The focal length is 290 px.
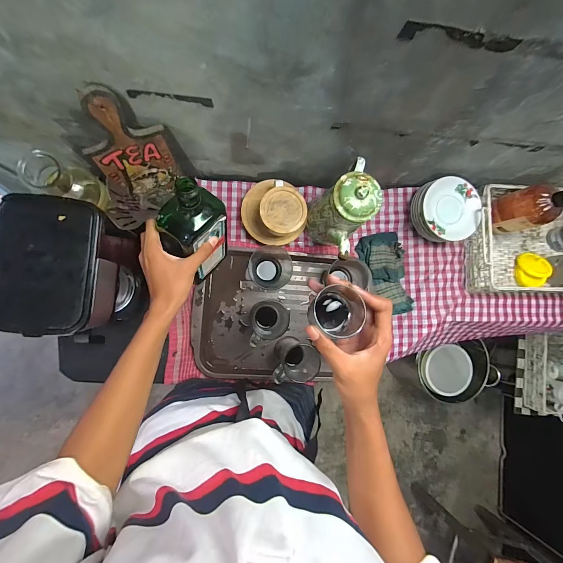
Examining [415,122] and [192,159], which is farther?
[192,159]

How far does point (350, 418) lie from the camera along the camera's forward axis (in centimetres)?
34.5

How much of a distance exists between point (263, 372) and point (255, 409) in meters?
0.216

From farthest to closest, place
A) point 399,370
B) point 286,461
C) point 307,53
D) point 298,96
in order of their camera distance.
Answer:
point 399,370 → point 298,96 → point 307,53 → point 286,461

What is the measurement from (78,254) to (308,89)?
413mm

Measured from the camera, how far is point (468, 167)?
2.195ft

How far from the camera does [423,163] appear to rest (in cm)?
66.0

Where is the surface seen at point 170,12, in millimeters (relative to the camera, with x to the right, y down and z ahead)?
(-120, -291, 316)

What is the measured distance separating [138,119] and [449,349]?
1.427 meters

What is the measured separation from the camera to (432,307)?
739 millimetres

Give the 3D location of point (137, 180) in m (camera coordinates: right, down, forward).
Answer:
(-0.292, -0.204, 0.591)

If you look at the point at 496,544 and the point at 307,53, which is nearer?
the point at 307,53

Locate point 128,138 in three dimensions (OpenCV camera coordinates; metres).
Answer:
(-0.261, -0.244, 0.499)

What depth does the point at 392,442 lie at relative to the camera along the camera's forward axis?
5.085 feet

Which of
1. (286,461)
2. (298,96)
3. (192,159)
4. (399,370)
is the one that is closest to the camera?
(286,461)

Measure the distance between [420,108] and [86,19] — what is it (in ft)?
1.506

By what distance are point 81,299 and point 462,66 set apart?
0.606 meters

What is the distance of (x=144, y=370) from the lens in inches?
14.73

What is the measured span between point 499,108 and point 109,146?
0.647 meters

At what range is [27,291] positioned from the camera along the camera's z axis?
41.4cm

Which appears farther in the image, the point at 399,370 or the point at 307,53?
the point at 399,370

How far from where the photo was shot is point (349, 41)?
1.156ft

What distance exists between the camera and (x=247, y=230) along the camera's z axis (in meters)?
0.692
